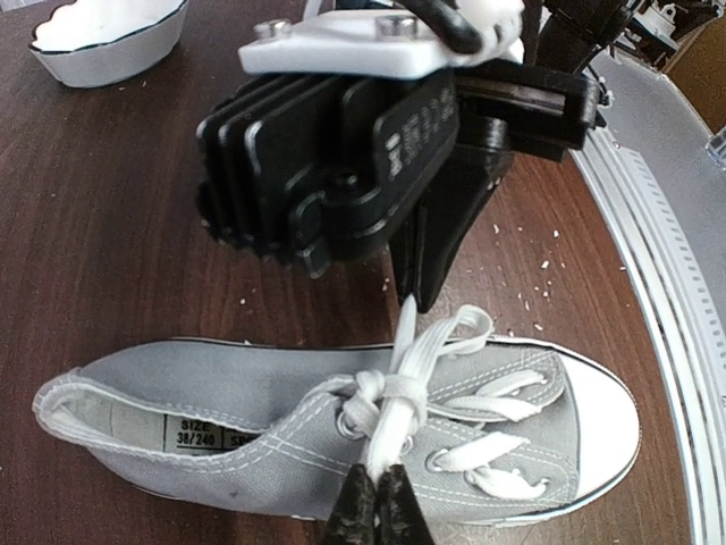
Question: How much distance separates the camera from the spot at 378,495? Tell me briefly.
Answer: Roughly 3.2 inches from the viewpoint.

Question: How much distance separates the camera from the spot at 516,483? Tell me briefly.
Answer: Roughly 4.7 inches from the viewpoint.

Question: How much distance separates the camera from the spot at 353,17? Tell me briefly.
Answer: Roughly 2.7 inches from the viewpoint.

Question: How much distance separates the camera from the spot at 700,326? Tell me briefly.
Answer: Roughly 10.1 inches from the viewpoint.

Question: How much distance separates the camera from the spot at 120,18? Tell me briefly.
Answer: Roughly 9.8 inches from the viewpoint.

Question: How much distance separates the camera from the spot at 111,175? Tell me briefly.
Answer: Roughly 7.5 inches from the viewpoint.

